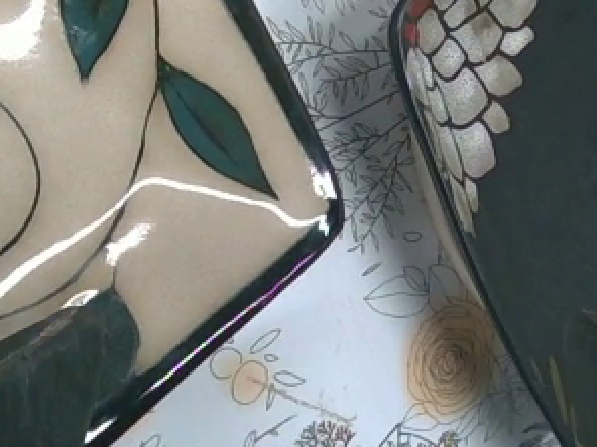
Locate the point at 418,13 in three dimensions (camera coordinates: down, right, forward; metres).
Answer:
(-0.054, 0.031, 0.204)

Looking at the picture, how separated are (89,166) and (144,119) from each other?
1.5 centimetres

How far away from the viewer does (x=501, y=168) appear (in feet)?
0.806

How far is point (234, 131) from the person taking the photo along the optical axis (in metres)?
0.180

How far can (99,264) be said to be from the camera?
169mm

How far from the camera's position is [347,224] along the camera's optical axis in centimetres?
24.1

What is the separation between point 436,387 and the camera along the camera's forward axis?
0.265 meters

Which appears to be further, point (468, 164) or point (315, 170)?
point (468, 164)

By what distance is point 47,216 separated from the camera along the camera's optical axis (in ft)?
0.540

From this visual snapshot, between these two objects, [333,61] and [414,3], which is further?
[333,61]

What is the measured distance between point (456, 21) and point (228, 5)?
0.257 feet

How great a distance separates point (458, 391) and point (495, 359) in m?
0.019

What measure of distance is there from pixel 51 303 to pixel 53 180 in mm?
25

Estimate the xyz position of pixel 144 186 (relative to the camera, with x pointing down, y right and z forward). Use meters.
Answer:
(-0.008, -0.033, 0.174)

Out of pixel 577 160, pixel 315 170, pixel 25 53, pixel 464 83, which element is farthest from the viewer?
pixel 577 160

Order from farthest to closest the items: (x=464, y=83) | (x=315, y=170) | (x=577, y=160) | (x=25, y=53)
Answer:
(x=577, y=160), (x=464, y=83), (x=315, y=170), (x=25, y=53)

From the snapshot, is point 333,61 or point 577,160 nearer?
point 333,61

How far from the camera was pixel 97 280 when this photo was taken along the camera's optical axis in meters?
0.169

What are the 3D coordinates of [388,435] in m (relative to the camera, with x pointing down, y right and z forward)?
(0.069, 0.029, 0.256)

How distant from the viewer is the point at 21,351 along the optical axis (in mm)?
119

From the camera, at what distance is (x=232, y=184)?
18.1 cm

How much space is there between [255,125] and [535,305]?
0.123 meters
